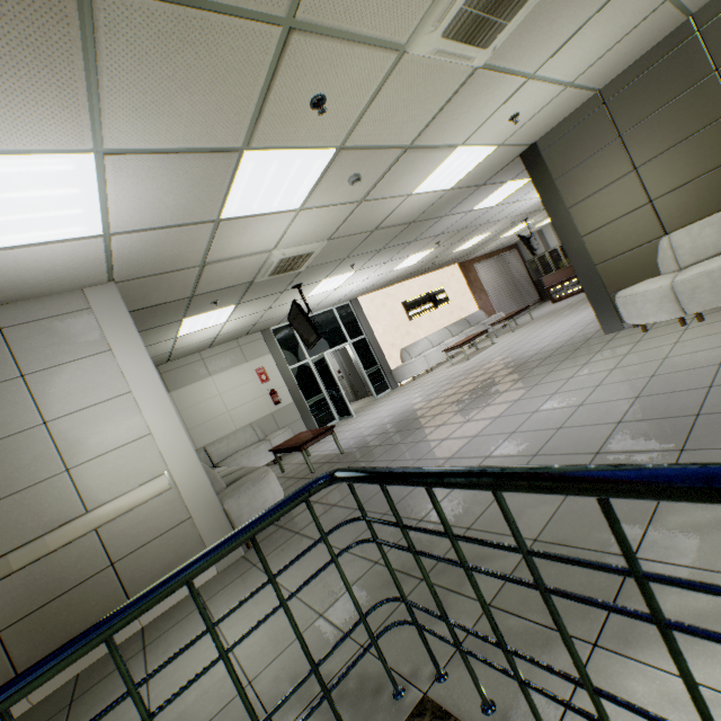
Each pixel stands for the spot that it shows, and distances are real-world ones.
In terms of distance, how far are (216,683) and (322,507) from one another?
2.12 metres

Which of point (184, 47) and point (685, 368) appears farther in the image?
point (685, 368)

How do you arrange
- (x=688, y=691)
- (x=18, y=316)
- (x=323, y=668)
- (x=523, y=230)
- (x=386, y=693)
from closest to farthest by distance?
(x=688, y=691) → (x=386, y=693) → (x=323, y=668) → (x=18, y=316) → (x=523, y=230)

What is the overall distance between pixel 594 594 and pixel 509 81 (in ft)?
14.7

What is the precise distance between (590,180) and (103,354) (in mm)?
6842

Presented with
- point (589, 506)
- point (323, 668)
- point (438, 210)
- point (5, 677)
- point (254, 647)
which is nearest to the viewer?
point (323, 668)

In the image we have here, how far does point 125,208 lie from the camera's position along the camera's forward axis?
2.92 m

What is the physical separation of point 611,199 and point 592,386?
10.3 ft

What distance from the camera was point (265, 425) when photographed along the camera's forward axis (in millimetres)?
9484

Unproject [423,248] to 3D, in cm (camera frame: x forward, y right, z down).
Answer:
(943, 164, -293)

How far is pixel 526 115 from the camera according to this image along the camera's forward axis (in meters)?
4.65

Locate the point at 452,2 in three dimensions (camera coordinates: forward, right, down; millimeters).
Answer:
(2385, 607, -2366)

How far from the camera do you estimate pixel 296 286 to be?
24.0ft

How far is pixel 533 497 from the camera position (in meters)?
2.49

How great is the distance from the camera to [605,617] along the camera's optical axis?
4.79 ft

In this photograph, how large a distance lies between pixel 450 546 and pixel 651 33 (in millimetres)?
5898

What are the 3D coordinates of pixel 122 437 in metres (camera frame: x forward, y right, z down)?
(3.65, -2.41, 0.78)

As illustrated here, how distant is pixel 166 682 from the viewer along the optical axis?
2.38m

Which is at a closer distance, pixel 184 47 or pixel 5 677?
pixel 184 47

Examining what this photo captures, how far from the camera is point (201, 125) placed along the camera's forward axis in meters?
2.47

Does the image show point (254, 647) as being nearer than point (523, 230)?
Yes

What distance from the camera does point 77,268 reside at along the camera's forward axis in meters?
3.39

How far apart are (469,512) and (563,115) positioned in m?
5.73
